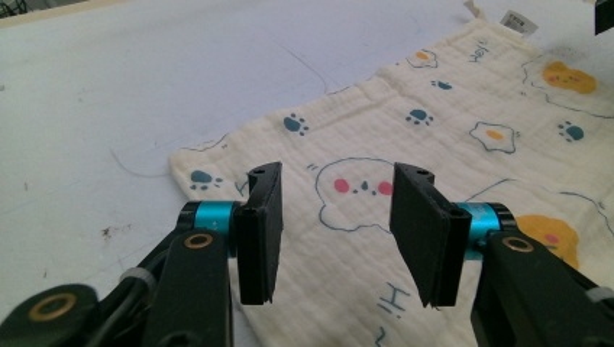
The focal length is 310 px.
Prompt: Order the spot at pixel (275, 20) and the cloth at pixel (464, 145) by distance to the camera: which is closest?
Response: Should be the cloth at pixel (464, 145).

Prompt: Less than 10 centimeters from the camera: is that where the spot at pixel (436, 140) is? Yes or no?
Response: no

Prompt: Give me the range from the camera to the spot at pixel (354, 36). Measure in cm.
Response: I'd estimate 27.0 centimeters.

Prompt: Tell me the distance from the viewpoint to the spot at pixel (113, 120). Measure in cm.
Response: That's 19.2 centimeters.

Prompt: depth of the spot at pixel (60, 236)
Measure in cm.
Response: Approximately 14.2 centimeters.

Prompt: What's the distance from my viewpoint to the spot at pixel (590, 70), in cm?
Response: 25.5 centimeters or so.

